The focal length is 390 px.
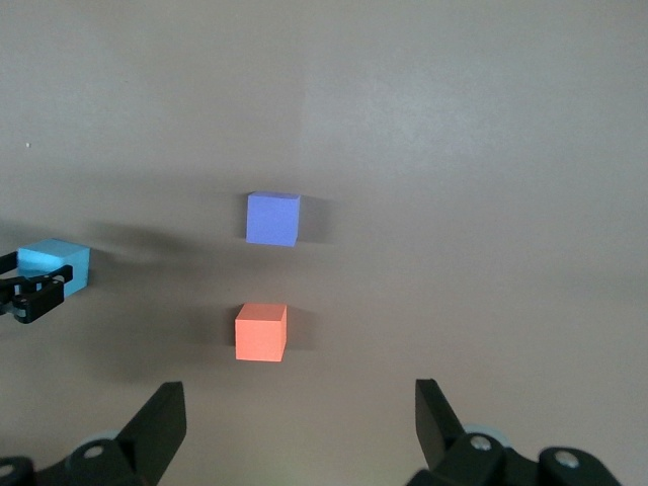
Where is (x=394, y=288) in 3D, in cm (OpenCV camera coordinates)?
(9.8, 6.3, 56.7)

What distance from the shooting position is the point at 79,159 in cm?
53.3

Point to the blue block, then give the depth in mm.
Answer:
(55, 262), 503 mm

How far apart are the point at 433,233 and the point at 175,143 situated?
37.3 centimetres

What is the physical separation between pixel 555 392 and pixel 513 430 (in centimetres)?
9.0

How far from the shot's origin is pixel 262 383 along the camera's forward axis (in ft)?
2.008

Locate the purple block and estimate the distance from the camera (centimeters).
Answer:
(273, 219), 48.6 centimeters

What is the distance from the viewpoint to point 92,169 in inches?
21.12

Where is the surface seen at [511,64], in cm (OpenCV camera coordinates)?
(23.4, -22.8, 49.0)

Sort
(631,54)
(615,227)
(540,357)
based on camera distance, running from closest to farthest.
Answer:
(631,54) → (615,227) → (540,357)

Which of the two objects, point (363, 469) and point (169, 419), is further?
point (363, 469)

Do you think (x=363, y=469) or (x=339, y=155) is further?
(x=363, y=469)

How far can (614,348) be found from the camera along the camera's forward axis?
1.901 feet

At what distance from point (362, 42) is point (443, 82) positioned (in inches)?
4.52

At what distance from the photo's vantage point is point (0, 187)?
1.787ft

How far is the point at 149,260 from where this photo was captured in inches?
22.32

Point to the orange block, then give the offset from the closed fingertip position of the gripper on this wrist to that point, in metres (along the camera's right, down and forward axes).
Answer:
(261, 331), offset (-0.076, 0.057, 0.361)

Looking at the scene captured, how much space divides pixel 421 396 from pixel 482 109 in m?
0.461

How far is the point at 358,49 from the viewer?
491mm

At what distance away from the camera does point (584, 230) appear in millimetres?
538
